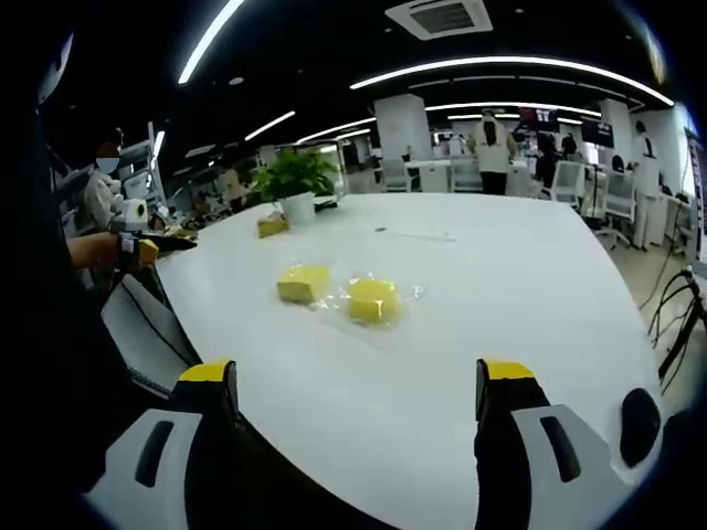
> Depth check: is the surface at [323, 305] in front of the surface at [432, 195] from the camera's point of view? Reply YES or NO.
YES
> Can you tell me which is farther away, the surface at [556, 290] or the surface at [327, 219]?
surface at [327, 219]
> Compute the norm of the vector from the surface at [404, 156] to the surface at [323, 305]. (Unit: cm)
542.0
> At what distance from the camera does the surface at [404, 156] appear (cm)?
503.1
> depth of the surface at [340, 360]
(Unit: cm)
28.4
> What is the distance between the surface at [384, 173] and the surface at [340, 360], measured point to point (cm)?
355.8
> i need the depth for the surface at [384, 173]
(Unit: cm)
347.2
